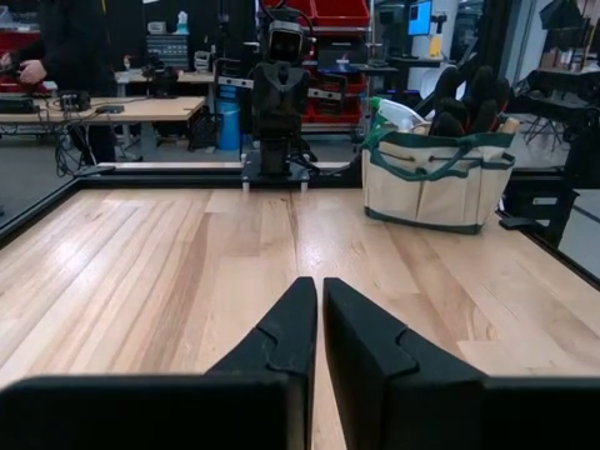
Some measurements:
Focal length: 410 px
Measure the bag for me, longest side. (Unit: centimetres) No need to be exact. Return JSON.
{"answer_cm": 19}
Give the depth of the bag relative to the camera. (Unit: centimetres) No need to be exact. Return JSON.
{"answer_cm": 54}
